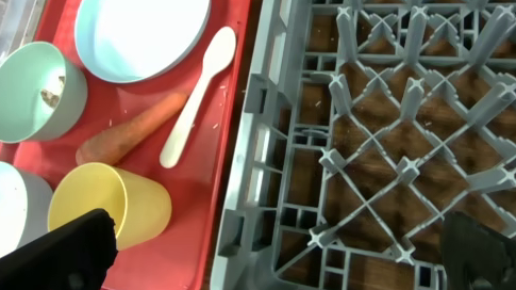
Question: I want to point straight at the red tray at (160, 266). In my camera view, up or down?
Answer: Down.

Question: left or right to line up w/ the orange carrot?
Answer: Left.

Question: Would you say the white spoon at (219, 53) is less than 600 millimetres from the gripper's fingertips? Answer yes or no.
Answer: Yes.

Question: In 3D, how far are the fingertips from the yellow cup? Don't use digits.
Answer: Two hundred sixty-two millimetres.

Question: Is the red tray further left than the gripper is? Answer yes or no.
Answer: Yes.

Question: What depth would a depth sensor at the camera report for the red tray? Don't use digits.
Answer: Three hundred twenty-seven millimetres.

